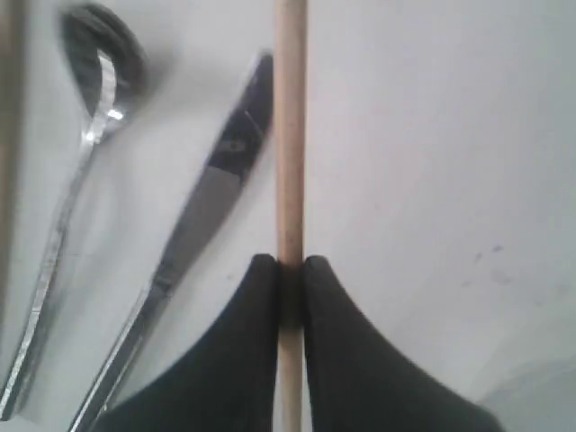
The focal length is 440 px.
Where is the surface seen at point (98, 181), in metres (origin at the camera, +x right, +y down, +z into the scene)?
(-0.085, -0.007, 0.203)

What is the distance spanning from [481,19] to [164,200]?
0.158 meters

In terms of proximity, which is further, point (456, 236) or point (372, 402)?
point (456, 236)

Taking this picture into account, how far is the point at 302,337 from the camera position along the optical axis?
0.118 m

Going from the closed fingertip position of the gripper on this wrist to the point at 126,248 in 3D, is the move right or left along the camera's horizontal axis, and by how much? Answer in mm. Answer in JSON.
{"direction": "left", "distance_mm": 77}

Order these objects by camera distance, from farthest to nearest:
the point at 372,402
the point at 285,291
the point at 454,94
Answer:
the point at 454,94 > the point at 285,291 > the point at 372,402

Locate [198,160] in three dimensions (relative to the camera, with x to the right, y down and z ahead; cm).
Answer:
(-4.0, -1.6, 20.2)

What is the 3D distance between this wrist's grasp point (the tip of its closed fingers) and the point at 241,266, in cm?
9.6

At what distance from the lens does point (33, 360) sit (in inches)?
8.88

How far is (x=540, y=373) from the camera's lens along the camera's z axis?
0.704ft

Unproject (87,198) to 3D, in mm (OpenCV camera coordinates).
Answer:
(-91, 1, 203)

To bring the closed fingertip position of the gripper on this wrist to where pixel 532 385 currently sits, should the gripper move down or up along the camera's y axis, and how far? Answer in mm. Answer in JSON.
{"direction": "down", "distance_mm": 58}

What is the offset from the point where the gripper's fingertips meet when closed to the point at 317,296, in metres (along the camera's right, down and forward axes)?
(0.006, -0.009, -0.013)

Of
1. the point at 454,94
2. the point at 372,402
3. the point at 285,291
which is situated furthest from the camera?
the point at 454,94

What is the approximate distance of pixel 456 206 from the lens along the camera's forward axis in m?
0.200

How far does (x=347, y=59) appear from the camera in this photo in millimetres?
190

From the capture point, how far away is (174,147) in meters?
0.201

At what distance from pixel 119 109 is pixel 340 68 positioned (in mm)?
99

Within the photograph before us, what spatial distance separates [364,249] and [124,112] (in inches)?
4.93

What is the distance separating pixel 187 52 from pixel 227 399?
0.528ft

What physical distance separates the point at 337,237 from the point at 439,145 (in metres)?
0.061

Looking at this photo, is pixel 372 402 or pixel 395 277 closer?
pixel 372 402

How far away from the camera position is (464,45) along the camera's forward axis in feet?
0.616

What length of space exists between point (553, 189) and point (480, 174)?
33 millimetres

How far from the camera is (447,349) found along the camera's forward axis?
213 mm

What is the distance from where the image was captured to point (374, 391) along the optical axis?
7.0cm

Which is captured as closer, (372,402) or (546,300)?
(372,402)
